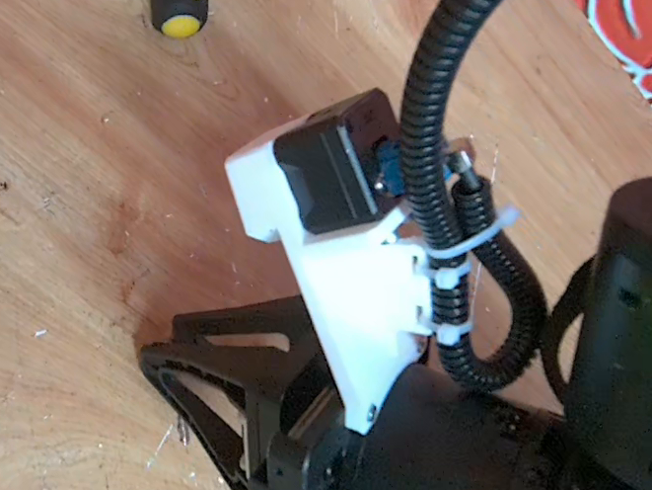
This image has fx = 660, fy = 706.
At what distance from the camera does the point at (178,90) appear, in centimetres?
33.6 centimetres

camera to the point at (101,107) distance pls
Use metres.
0.300 metres

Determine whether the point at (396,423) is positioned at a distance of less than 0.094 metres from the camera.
no

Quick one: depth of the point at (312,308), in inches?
8.4 inches

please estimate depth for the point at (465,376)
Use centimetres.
22.9 centimetres

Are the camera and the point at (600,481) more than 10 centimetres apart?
yes

